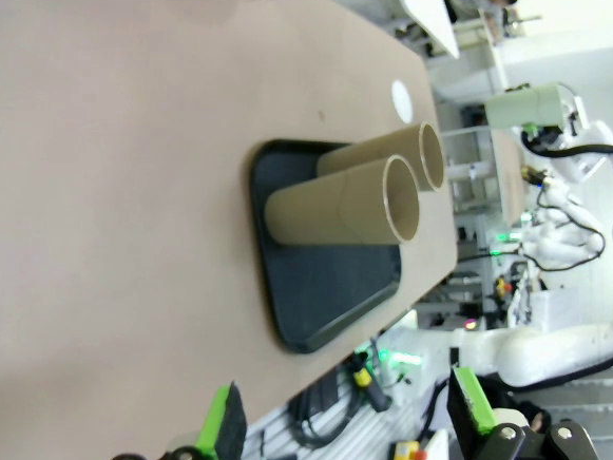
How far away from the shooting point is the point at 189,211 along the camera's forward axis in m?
0.359

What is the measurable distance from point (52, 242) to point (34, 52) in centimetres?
16.0

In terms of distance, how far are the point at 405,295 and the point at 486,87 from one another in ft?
12.401

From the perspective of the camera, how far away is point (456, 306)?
2421 millimetres

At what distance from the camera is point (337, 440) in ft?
2.436

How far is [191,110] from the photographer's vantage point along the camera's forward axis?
369 mm

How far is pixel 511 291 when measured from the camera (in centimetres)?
220.9

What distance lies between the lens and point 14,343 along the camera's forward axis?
21.4cm

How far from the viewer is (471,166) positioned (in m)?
2.123

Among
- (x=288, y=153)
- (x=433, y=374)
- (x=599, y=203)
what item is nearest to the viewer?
(x=288, y=153)

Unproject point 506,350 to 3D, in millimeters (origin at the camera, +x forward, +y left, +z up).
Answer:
(740, -440, -264)

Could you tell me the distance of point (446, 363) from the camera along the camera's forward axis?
847 mm

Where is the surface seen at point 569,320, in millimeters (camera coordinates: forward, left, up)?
(1922, -1603, -542)

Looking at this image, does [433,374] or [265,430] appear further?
[433,374]

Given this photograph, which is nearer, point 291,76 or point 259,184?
point 259,184

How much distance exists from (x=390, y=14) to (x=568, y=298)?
2.962 metres

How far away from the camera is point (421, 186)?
0.437 m

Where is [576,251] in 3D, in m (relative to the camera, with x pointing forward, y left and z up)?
(1.805, -1.528, -0.112)

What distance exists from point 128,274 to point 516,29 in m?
4.432

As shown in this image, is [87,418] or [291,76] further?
[291,76]

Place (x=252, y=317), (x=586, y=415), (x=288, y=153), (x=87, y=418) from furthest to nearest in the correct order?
1. (x=586, y=415)
2. (x=288, y=153)
3. (x=252, y=317)
4. (x=87, y=418)

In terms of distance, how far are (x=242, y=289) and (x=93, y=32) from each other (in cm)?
30.0

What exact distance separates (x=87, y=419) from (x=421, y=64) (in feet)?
3.478
